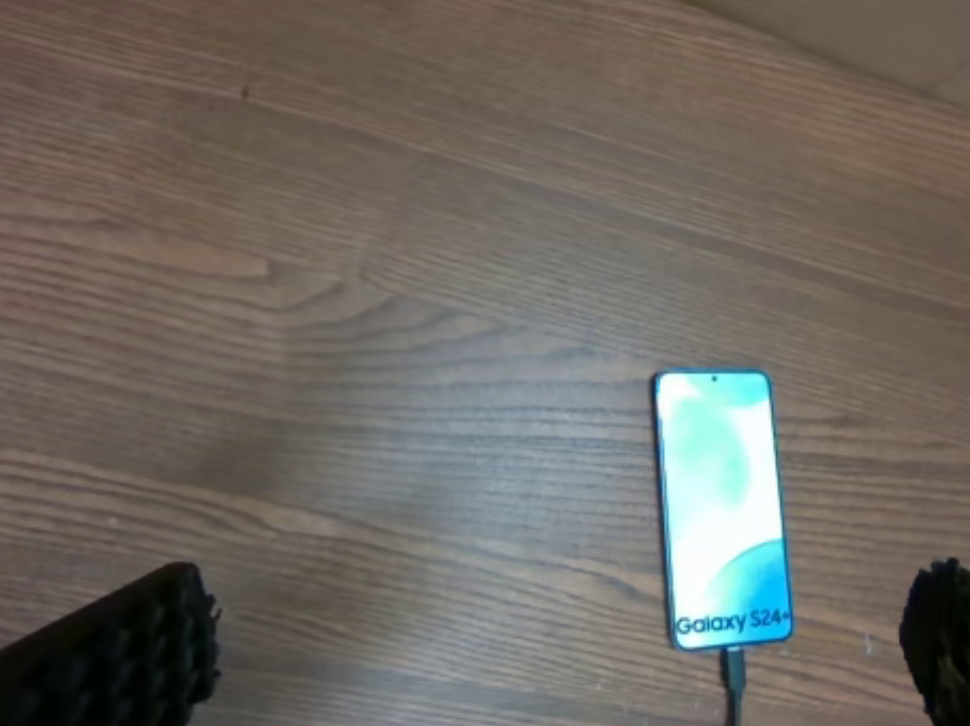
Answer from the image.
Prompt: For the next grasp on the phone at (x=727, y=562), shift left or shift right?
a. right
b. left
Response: a

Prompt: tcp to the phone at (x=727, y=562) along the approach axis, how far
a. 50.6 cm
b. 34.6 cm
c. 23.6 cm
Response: c

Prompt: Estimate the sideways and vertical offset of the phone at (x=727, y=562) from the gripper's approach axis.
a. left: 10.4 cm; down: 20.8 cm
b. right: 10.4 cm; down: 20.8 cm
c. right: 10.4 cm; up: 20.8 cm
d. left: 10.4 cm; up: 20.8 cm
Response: b

